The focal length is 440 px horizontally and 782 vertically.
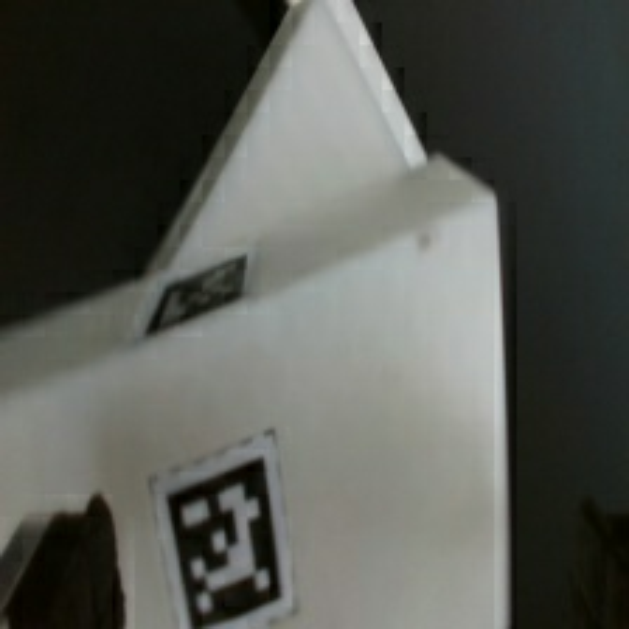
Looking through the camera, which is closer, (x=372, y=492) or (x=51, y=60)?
(x=372, y=492)

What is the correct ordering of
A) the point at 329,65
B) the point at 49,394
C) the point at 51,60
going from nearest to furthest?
the point at 49,394 < the point at 329,65 < the point at 51,60

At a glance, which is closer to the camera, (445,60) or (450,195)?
(450,195)

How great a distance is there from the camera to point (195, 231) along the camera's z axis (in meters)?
0.113

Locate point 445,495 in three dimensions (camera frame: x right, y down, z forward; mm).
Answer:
(27, 23, 96)

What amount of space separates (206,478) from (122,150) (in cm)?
17.8

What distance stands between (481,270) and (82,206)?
21.9 centimetres

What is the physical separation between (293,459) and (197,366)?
22 millimetres

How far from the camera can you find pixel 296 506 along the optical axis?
0.305 feet

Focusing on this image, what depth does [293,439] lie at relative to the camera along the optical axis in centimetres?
9.1

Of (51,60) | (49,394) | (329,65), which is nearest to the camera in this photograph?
(49,394)

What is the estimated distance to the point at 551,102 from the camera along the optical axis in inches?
9.99

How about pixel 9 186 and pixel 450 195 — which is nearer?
pixel 450 195

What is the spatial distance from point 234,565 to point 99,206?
7.31 inches

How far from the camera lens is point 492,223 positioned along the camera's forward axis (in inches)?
3.42

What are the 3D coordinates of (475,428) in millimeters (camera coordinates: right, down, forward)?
(33, 14, 94)

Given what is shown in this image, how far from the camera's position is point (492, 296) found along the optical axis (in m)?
0.089

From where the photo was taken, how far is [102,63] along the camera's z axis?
226 mm

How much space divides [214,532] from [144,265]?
17.7 cm

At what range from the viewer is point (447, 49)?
24.3 cm

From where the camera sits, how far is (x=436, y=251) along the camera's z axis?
3.42 inches

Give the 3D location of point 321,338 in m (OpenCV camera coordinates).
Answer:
(0.001, 0.003, 0.088)

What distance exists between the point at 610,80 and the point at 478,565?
0.754 ft
